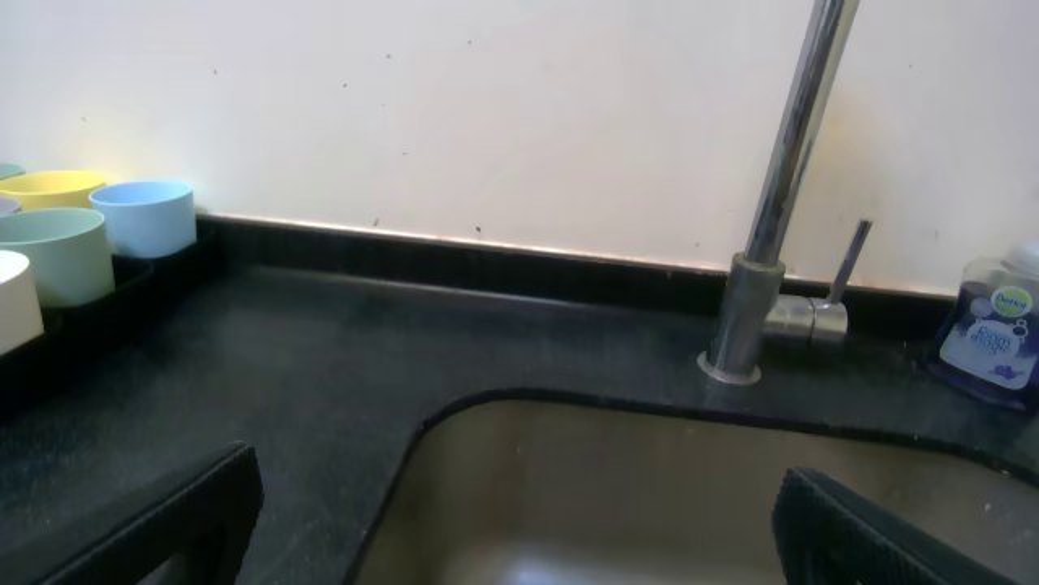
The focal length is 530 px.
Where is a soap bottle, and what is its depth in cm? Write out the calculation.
Position in the image: (982, 355)
Edge pixels: (982, 259), (982, 398)
Span in pixels = 398 - 259 = 139 px
Actual span ~ 9.6 cm
Depth = focal length * actual span / span in pixels = 530 * 9.6 / 139 = 36.6 cm
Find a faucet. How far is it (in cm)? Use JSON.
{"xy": [763, 314], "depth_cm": 34.8}
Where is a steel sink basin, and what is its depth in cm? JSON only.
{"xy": [554, 494], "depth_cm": 29.2}
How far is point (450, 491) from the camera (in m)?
0.293
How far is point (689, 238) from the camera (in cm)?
43.9
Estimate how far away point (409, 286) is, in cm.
46.8
